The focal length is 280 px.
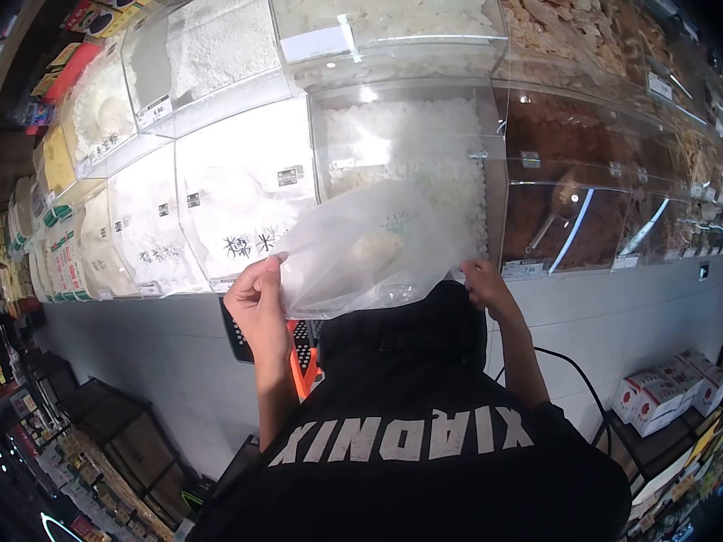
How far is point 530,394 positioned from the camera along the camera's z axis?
33.8 centimetres

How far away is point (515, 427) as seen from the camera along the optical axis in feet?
0.676

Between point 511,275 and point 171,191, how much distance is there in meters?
0.800

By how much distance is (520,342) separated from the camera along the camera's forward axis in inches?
14.67

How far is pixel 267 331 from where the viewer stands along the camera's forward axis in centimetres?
28.5

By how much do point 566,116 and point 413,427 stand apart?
623mm

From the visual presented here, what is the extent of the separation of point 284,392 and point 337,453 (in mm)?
143

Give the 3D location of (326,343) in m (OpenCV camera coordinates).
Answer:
(-0.062, 0.131, 0.491)

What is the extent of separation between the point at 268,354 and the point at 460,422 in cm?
21.9

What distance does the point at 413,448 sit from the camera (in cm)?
20.7

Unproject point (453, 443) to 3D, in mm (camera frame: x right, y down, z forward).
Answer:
(82, 151, 203)

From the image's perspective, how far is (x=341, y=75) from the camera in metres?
0.394

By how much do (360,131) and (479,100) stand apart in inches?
10.68

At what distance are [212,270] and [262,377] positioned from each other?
1.388ft

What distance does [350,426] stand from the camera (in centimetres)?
23.9

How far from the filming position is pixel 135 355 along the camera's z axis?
6.153ft

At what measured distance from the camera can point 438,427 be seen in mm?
227

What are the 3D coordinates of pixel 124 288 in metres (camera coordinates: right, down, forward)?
(-0.821, 0.056, 0.709)
